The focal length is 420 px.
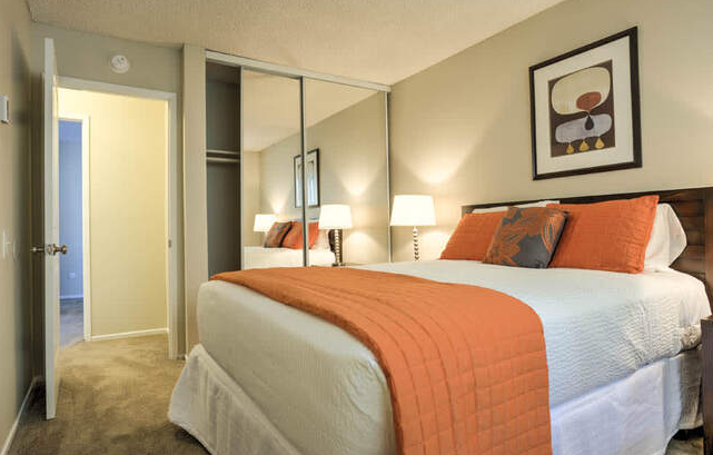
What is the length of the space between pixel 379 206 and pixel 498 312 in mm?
3081

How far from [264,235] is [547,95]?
2.47 meters

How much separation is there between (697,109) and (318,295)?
217cm

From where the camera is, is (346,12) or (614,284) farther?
(346,12)

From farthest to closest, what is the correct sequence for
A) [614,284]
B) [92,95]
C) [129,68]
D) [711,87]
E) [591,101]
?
[92,95] → [129,68] → [591,101] → [711,87] → [614,284]

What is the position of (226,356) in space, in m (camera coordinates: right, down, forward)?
(-0.53, 0.52, 1.71)

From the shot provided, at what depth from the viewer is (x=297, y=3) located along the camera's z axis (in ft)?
8.93

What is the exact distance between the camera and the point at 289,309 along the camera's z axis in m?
1.42

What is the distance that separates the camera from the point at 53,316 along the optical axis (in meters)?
2.25

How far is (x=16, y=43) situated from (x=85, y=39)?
862 mm

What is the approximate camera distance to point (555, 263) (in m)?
2.20

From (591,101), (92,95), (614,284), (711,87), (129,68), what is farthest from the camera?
(92,95)

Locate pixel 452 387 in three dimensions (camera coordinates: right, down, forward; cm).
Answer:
(23, 38, 100)

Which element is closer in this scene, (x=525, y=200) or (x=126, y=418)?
(x=126, y=418)

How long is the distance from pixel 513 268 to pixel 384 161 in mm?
2368

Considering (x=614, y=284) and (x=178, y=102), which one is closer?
(x=614, y=284)

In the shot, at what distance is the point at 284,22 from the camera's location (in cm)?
297

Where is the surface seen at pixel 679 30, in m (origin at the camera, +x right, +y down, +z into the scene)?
(1.69, -1.03, 2.20)

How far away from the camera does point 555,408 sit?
1327 millimetres

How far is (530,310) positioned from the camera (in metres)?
1.30

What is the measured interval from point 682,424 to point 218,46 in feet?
12.1

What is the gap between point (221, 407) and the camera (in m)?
1.68

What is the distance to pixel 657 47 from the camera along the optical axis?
90.0 inches
